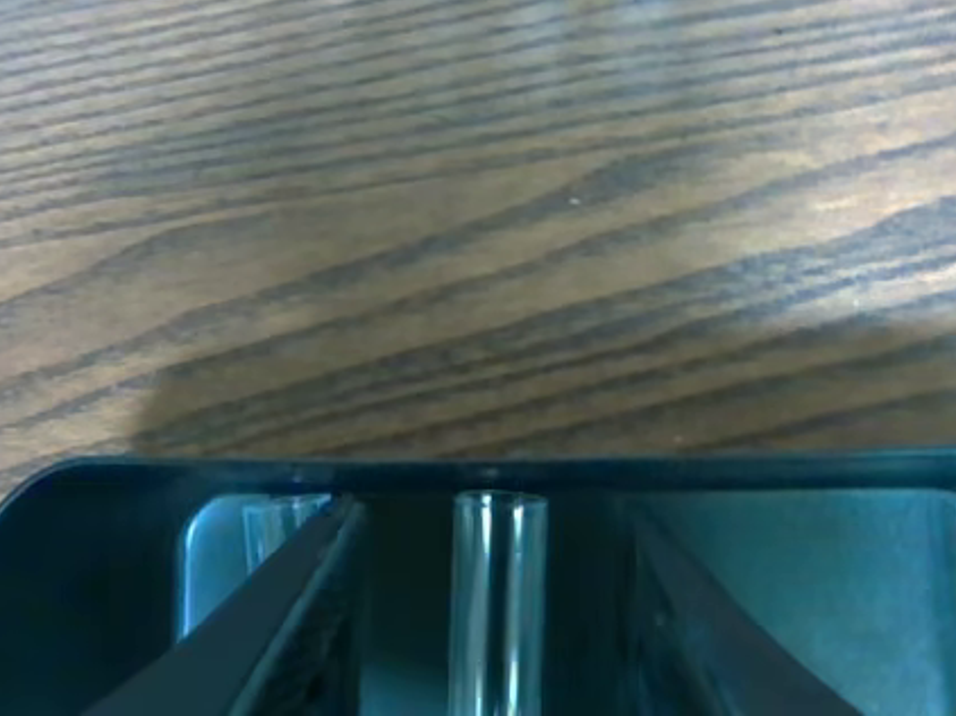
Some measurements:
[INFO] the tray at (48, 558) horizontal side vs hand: left
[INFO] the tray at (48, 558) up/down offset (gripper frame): 1.5cm down
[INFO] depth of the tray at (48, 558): 11.6cm
